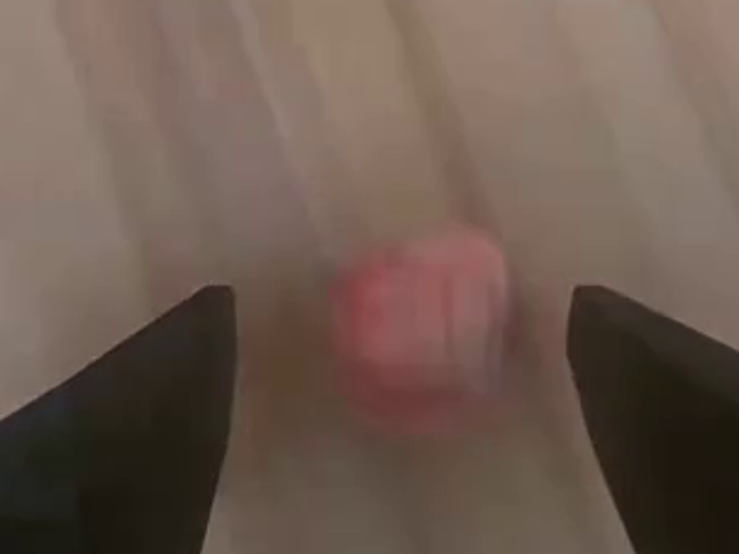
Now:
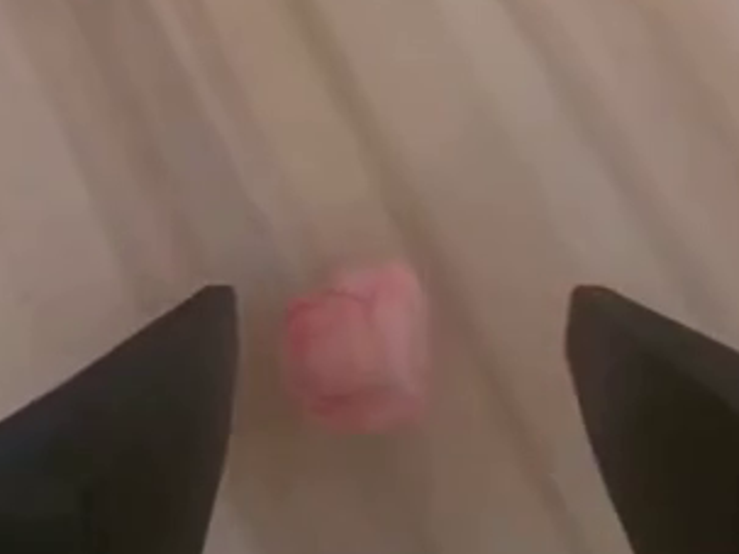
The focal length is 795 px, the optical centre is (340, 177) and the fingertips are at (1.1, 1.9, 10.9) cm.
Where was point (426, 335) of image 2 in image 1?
[504, 318]
